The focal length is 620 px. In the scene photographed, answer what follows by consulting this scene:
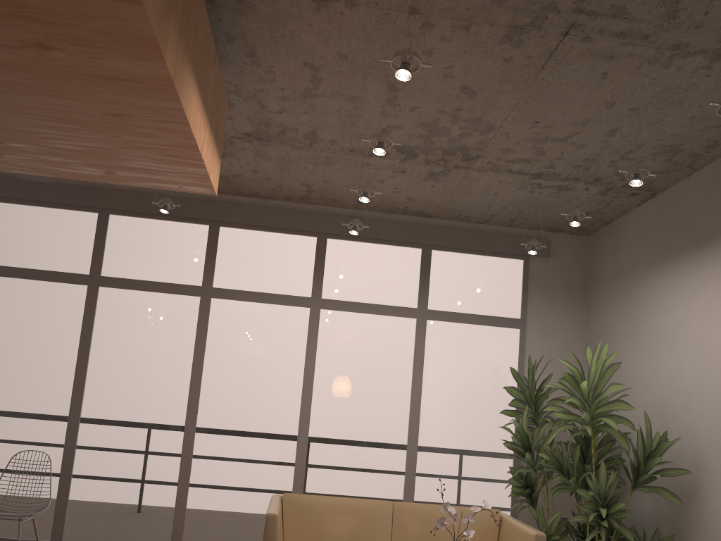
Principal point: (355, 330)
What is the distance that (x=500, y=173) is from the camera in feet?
16.0

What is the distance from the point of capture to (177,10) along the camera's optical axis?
2.31 metres

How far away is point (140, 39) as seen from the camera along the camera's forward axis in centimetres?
209

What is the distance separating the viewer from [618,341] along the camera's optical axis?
17.8ft

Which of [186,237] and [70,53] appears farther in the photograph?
[186,237]

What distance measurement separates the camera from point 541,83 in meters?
3.55

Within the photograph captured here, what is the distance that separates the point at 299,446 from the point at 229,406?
74cm

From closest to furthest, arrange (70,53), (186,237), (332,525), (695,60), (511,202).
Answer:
1. (70,53)
2. (695,60)
3. (332,525)
4. (511,202)
5. (186,237)

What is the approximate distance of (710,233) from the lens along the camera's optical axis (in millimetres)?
4299

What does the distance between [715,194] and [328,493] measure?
390 cm

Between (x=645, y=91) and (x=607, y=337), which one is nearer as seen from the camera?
(x=645, y=91)

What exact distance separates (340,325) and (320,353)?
0.33 metres

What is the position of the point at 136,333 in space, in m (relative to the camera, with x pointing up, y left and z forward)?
(-0.02, 2.01, 5.68)

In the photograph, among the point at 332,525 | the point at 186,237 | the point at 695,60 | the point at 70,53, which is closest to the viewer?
the point at 70,53

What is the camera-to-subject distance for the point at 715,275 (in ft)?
13.8

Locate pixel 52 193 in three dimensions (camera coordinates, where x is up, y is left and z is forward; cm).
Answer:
(127, 280, 573)

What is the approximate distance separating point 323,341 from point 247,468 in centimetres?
134

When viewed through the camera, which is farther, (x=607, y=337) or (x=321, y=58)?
(x=607, y=337)

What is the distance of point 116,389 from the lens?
18.4 feet

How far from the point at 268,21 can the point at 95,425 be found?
3.87 m

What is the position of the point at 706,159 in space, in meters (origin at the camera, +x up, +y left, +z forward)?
(1.19, -2.44, 4.32)

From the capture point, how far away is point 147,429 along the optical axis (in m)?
5.58

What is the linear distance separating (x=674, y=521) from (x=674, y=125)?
8.82 ft
